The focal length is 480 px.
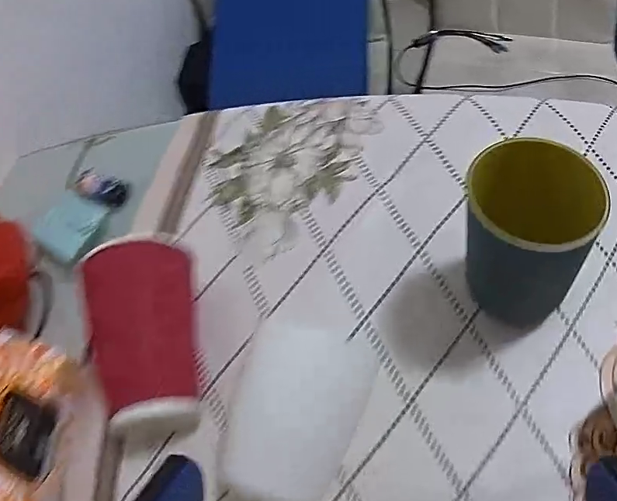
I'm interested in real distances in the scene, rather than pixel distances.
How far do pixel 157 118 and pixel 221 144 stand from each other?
0.541 metres

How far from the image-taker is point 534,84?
80.2 cm

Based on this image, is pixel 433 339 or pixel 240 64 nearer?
pixel 433 339

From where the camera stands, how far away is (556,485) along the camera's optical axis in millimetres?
220

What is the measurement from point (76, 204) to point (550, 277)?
1.378 feet

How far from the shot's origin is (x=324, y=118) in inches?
16.49

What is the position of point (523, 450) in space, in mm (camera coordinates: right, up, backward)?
(122, -115, -237)

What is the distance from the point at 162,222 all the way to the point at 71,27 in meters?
0.480

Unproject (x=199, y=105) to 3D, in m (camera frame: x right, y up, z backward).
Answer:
(-0.237, 0.307, -0.961)

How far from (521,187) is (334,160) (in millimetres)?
180

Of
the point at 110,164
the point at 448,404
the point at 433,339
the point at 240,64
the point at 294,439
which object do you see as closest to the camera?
the point at 294,439

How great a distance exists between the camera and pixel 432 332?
0.291 metres

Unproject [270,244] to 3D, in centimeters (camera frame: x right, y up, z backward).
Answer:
(-2.9, 0.5, -35.9)

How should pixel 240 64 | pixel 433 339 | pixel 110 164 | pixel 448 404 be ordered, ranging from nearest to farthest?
pixel 448 404
pixel 433 339
pixel 110 164
pixel 240 64

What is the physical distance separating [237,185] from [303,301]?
0.130 meters

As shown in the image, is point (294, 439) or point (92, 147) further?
point (92, 147)

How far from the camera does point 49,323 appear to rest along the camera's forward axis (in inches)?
15.32

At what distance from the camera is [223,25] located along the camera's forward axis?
32.78 inches

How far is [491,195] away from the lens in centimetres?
24.1

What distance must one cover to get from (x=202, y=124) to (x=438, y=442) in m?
0.366

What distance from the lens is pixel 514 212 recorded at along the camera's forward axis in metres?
0.251

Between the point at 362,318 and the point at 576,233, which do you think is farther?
the point at 362,318

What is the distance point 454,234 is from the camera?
0.324m
